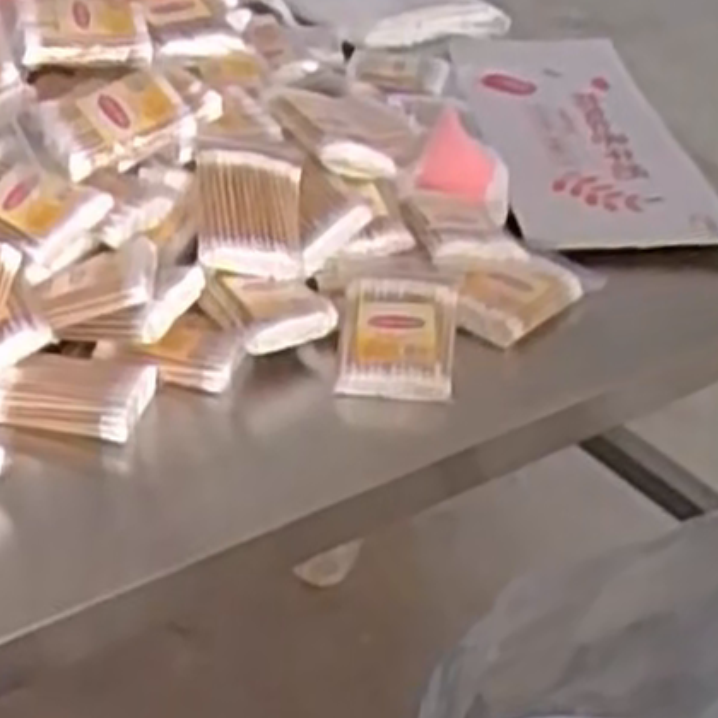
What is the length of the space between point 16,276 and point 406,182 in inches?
9.62

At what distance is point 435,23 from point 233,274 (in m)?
0.487

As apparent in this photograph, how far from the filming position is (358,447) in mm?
669

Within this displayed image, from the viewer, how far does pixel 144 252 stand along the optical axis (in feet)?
2.335

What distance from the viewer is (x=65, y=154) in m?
0.689

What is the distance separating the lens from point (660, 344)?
0.765m

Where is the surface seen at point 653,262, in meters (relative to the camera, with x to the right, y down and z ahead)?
(0.177, -0.058, 0.837)

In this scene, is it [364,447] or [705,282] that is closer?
[364,447]

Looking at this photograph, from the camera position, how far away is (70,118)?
27.34 inches

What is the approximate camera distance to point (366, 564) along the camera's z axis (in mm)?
1252

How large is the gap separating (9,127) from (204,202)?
0.112 meters

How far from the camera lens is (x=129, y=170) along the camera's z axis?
2.397ft

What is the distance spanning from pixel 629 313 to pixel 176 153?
0.893 ft

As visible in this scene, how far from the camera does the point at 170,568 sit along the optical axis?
0.578m

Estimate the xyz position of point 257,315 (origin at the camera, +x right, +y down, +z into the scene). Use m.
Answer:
(-0.054, -0.023, 0.709)

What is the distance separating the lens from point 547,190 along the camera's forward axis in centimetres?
88.7

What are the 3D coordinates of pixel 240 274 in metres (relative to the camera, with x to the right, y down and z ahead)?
(-0.063, -0.045, 0.709)

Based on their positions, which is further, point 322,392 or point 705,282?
point 705,282

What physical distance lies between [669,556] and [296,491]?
0.169 metres
